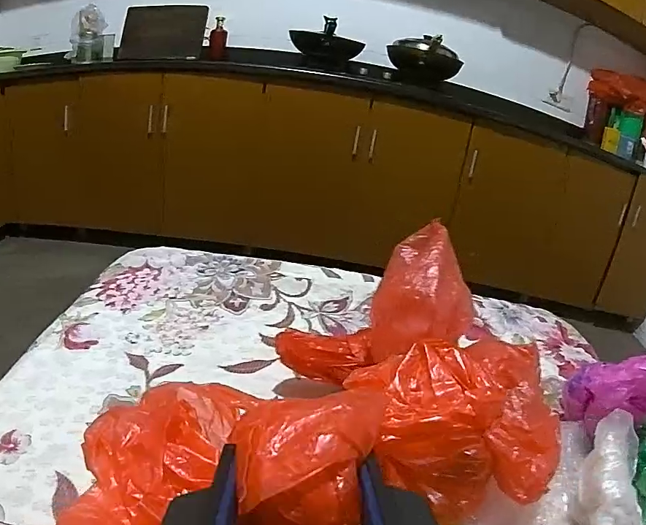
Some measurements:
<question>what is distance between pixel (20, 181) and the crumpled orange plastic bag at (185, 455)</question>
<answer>It comes to 6.6 ft.</answer>
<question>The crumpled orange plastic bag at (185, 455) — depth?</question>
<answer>I'd say 0.3 ft.</answer>
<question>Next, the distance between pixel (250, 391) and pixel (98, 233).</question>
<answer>roughly 5.7 ft</answer>
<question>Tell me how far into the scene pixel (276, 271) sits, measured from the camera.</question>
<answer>1.6 ft.</answer>
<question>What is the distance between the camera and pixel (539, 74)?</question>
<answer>6.4 ft from the camera.</answer>
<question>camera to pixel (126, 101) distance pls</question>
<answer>Maybe 5.0 ft.</answer>
